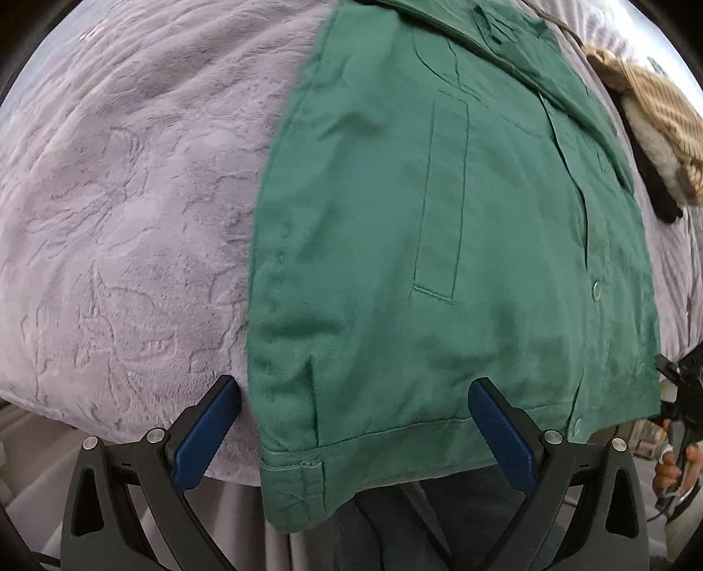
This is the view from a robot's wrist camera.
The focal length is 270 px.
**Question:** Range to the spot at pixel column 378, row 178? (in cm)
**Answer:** About 11.1 centimetres

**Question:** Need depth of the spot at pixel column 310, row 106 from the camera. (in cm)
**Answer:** About 10.0 centimetres

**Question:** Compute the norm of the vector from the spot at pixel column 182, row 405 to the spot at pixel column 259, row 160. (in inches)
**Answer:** About 4.6 inches

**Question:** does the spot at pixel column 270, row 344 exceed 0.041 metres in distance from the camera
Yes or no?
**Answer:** Yes

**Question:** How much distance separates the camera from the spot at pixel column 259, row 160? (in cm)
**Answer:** About 11.0 centimetres

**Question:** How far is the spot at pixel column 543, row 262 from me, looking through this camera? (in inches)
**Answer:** About 5.3 inches

